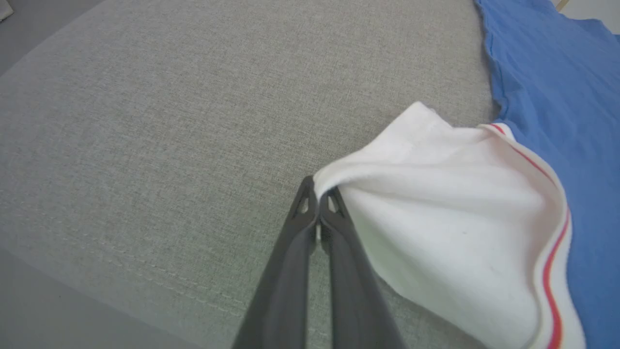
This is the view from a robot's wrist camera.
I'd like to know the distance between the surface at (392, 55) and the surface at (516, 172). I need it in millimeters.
122 mm

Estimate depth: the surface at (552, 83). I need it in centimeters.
19 cm

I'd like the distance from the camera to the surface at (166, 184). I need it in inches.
5 in

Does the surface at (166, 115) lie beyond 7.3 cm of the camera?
yes

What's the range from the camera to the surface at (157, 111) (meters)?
0.15 m

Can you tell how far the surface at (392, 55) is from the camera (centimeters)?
19 cm

